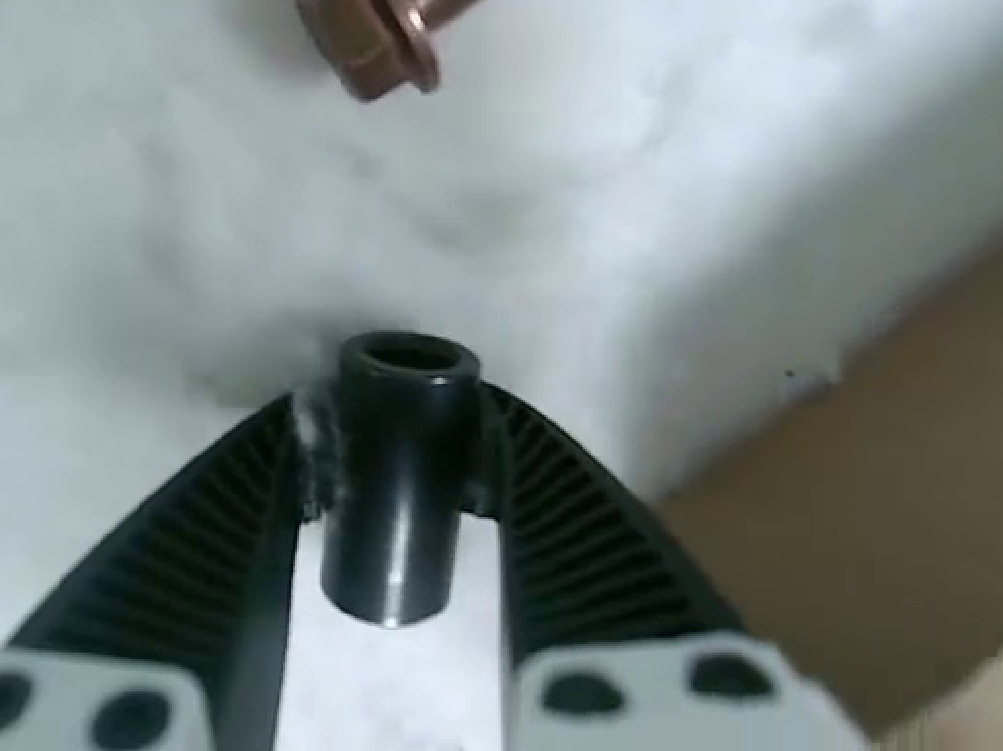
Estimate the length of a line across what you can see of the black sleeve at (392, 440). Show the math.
Actual size ≈ 4.4 cm
Opposite edges: (390, 332), (397, 626)
Size in the image = √((397 - 390)² + (626 - 332)²) = 294 px
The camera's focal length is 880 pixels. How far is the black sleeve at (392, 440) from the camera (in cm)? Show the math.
Distance = focal length · actual size / size in the image = 880 · 4.4 / 294 = 13.2 cm
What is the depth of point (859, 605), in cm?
12.5
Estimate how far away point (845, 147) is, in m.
0.15
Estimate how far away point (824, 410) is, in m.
0.15
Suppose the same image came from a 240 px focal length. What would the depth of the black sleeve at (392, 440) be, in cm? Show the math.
Distance = focal length · actual size / size in the image = 240 · 4.4 / 294 = 3.6 cm
